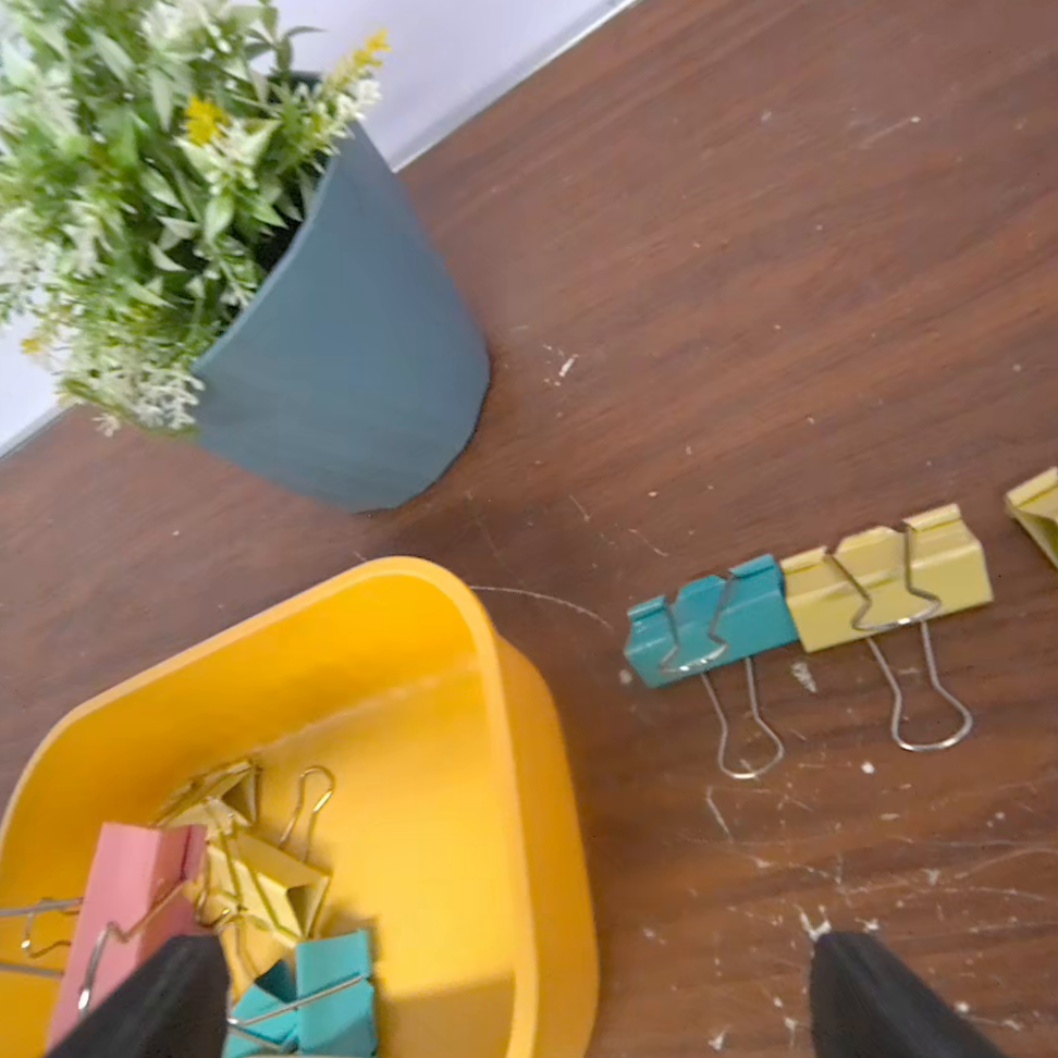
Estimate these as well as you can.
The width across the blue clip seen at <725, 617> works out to 3 centimetres.
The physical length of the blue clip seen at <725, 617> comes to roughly 5 centimetres.
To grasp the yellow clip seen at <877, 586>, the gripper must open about 3 centimetres.
